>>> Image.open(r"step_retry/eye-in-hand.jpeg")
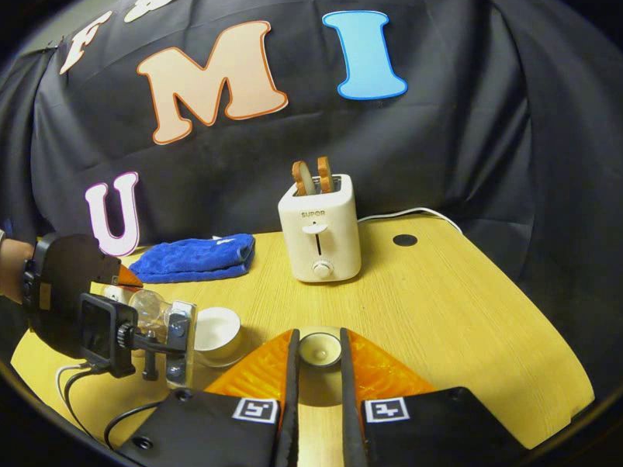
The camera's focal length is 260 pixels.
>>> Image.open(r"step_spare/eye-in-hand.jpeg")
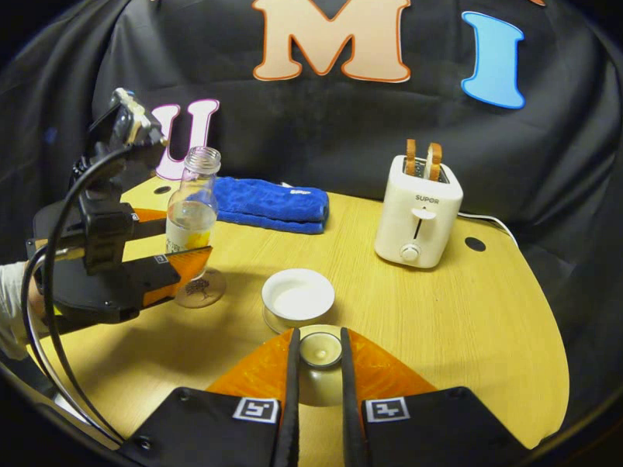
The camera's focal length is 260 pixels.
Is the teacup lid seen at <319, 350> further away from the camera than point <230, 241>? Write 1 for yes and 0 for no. 0
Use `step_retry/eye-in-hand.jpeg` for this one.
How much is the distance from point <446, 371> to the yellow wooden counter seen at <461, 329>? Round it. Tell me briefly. About 8 centimeters apart.
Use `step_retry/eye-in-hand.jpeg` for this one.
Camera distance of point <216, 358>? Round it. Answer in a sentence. It's roughly 26 centimeters from the lens.
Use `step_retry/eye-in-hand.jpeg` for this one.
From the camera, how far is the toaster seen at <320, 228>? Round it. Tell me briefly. 37 centimeters or so.
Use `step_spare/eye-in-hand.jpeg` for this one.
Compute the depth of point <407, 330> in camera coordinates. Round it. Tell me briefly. Roughly 30 centimeters.
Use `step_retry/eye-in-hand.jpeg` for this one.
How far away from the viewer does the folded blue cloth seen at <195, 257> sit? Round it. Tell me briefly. Looks like 56 centimeters.
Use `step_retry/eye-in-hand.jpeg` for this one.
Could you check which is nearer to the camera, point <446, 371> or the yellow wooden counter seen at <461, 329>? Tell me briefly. Point <446, 371>, by the look of it.
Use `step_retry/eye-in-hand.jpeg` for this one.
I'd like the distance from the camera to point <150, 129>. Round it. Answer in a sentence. The depth is 55 centimeters.
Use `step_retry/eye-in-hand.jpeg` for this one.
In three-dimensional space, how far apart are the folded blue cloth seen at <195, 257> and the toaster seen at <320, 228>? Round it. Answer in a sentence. They're about 36 centimeters apart.
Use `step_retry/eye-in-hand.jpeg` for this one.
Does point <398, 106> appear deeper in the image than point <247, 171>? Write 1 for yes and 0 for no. 0
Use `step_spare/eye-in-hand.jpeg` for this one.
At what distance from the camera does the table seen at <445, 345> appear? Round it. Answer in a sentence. I'd estimate 26 centimeters.
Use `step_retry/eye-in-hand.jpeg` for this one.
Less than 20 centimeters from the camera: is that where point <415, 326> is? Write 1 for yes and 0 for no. 0
